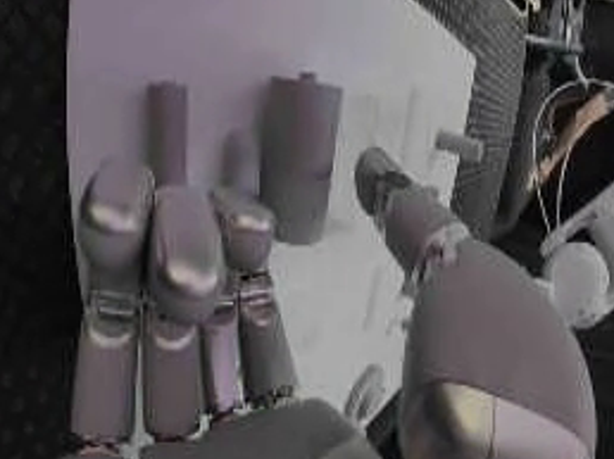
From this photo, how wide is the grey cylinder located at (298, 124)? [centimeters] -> Around 3.3 centimeters across.
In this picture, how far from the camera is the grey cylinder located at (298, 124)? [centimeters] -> Somewhere near 13.2 centimeters.
